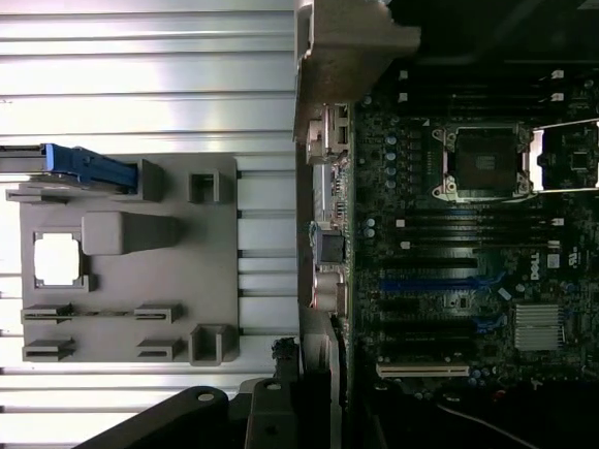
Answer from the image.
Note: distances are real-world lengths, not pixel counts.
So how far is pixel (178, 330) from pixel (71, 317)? roughly 10.1 centimetres
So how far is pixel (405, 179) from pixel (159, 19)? roughly 29.2 centimetres
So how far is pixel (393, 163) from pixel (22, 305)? roughly 39.7 centimetres
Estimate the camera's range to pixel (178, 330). roughly 40.4 centimetres
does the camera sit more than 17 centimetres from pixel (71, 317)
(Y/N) Y
